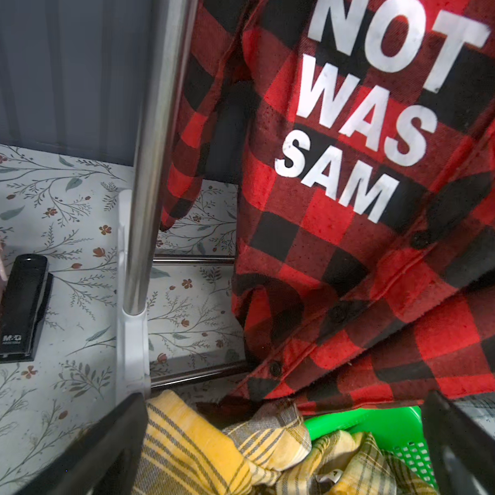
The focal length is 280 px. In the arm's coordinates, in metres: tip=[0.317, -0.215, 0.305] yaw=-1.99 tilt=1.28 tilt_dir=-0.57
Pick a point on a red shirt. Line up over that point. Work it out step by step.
Red shirt: pixel (358, 257)
Going straight down, the gripper lands at: (177, 473)
Offset right in the image ≈ 0.099 m
Offset up in the image ≈ 0.139 m
Image right, in the arm's axes = (cos(yaw), sin(yaw)) = (cos(-1.99), sin(-1.99)) = (-0.407, -0.913)
Image up, in the arm's axes = (-sin(yaw), cos(yaw)) = (0.913, -0.407)
Move = offset right × image right + offset up × image up = 0.099 × (-0.407, -0.913) + 0.139 × (0.913, -0.407) = (0.087, -0.147) m
New position = tip + move = (0.317, -0.215) + (0.087, -0.147) = (0.404, -0.362) m
Distance to move = √(0.087² + (-0.147)²) = 0.171 m
Already lined up (within 0.02 m)? 0.171 ≥ 0.02, so no
